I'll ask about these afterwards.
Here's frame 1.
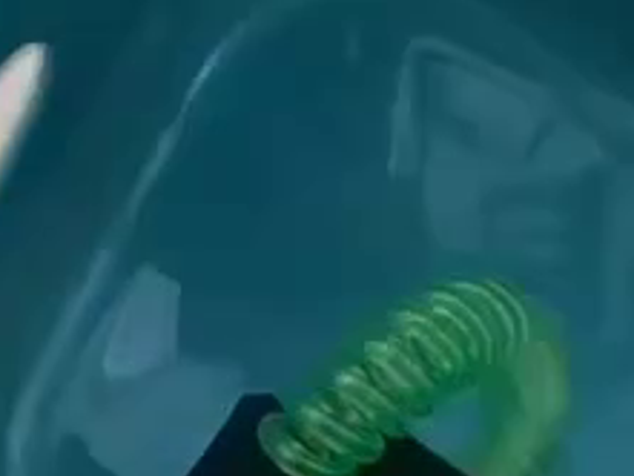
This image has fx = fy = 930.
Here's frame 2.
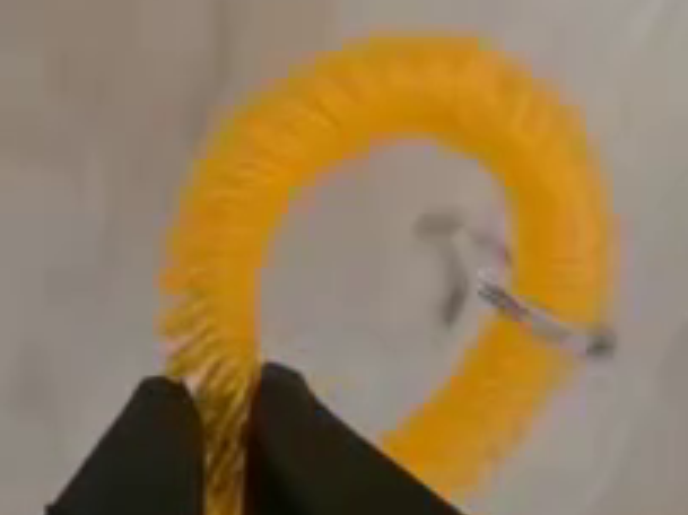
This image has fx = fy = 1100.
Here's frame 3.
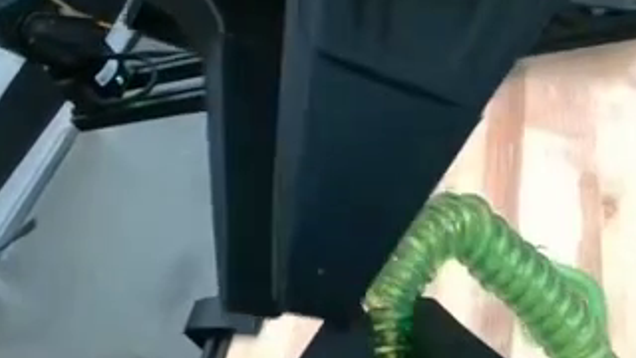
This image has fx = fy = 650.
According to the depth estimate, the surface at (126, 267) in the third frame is 1858 millimeters from the camera.
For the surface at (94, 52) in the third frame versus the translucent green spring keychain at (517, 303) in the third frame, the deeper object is the surface at (94, 52) in the third frame.
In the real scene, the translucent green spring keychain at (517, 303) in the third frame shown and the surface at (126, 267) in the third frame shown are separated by 1857 millimeters, point to point.
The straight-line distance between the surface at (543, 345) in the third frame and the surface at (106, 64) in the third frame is 628 millimeters.
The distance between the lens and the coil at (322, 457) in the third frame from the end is 90 millimeters.
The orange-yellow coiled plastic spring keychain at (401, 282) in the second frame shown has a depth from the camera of 172 millimeters.
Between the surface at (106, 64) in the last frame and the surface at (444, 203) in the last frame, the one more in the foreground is the surface at (444, 203) in the last frame.
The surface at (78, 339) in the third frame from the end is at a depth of 148 millimeters.
